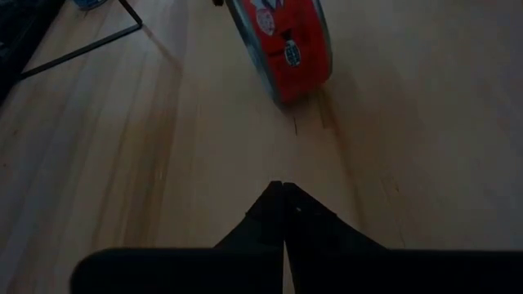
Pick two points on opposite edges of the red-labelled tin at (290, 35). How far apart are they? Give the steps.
Physical span ≈ 3.6 cm
Opposite edges: (251, 54), (324, 20)
Span in the image = sqrt((324 - 251)^2 + (54 - 20)^2) = 81 px
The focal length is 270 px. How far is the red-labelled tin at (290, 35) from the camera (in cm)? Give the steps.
Distance = focal length * physical span / span in the image = 270 * 3.6 / 81 = 12.0 cm
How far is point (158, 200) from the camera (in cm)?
17.1
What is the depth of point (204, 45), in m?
0.241
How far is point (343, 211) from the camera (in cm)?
12.9
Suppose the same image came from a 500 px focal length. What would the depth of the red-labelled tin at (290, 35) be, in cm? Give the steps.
Distance = focal length * physical span / span in the image = 500 * 3.6 / 81 = 22.2 cm
